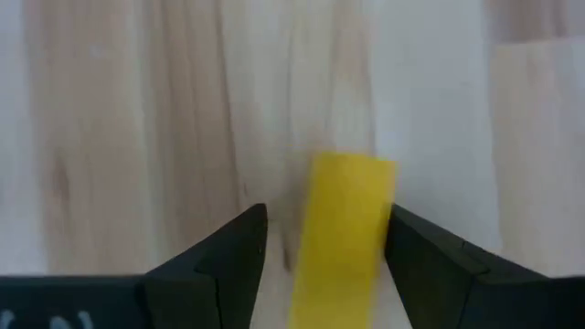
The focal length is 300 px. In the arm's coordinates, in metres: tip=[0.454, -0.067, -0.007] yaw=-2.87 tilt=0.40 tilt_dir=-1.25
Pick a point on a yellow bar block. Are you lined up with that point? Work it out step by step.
Yellow bar block: at (343, 232)
Spot straight below the gripper: (322, 217)
Gap right in the picture ≈ 0.006 m
Gap up in the picture ≈ -0.004 m
Picture right, in the arm's axes = (cos(yaw), sin(yaw)) = (cos(-2.87), sin(-2.87)) = (-0.963, -0.268)
Picture up, in the arm's axes = (-sin(yaw), cos(yaw)) = (0.268, -0.963)
Move = gap right × picture right + gap up × picture up = 0.006 × (-0.963, -0.268) + (-0.004) × (0.268, -0.963) = (-0.007, 0.002) m
New position = tip + move = (0.454, -0.067) + (-0.007, 0.002) = (0.447, -0.065) m
Distance to move = √((-0.007)² + 0.002²) = 0.007 m
Lined up (within 0.02 m)? 0.007 < 0.02, so yes
